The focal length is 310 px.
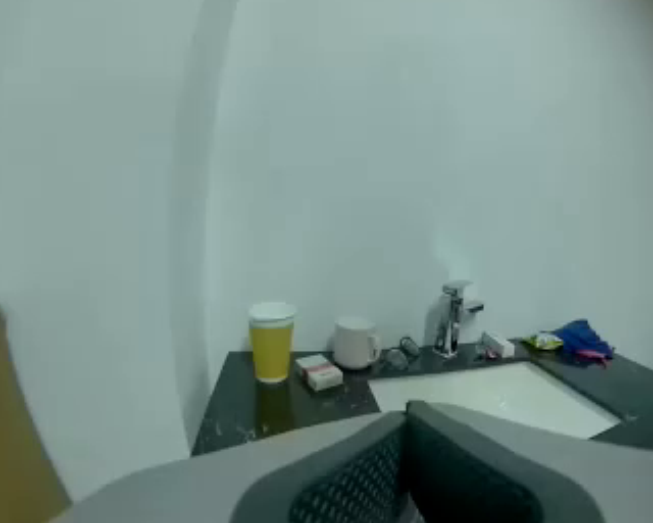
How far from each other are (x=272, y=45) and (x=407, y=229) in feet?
1.579

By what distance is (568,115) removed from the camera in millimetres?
659

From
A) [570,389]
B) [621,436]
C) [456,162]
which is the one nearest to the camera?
[621,436]

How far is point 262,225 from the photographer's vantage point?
0.635 metres

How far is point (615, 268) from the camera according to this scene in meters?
0.758

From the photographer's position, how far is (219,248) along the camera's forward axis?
2.069 feet

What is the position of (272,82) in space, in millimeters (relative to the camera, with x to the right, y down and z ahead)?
(-120, -354, 581)

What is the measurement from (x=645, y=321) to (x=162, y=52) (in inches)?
66.97

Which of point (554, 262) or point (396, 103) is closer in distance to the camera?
point (396, 103)

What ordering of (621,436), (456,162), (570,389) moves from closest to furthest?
(621,436) < (570,389) < (456,162)

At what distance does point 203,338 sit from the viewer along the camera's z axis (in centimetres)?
59.8

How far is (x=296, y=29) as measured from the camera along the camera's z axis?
1.849ft

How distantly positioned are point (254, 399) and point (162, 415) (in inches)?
5.94

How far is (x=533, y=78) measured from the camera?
2.084 ft

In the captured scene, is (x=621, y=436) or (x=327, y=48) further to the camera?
(x=327, y=48)

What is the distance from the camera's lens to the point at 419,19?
0.583 metres

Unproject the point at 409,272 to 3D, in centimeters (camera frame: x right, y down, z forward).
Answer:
(18.5, 2.6, 67.8)

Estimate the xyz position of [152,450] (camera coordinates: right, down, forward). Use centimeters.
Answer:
(-30.9, 31.2, 46.8)

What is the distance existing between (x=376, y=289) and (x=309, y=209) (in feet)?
0.742

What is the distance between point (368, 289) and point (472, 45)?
0.650m

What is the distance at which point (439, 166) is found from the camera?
2.125ft

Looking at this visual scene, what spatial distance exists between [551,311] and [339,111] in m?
0.795
